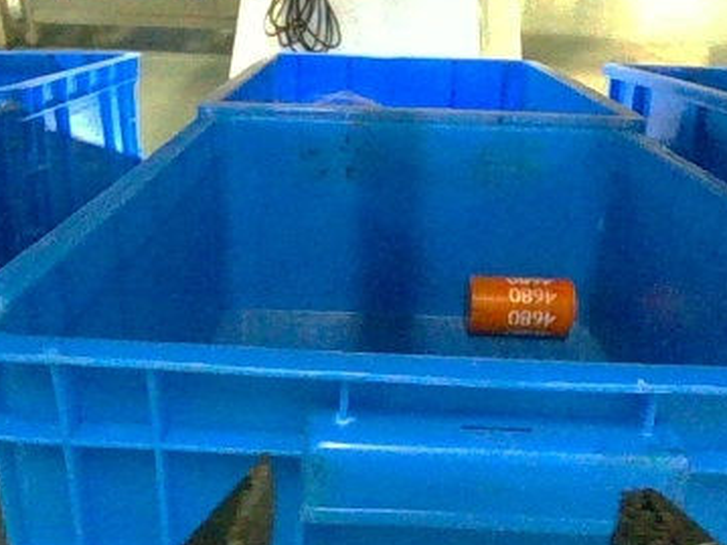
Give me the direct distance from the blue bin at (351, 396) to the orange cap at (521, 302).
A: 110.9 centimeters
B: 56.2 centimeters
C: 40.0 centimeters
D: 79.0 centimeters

C

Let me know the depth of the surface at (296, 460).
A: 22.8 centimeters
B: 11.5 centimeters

A

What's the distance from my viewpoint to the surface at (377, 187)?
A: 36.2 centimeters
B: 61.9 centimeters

B

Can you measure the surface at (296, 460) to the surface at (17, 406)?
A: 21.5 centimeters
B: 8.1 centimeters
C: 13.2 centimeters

B

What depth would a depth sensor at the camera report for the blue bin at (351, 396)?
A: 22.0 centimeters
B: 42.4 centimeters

A

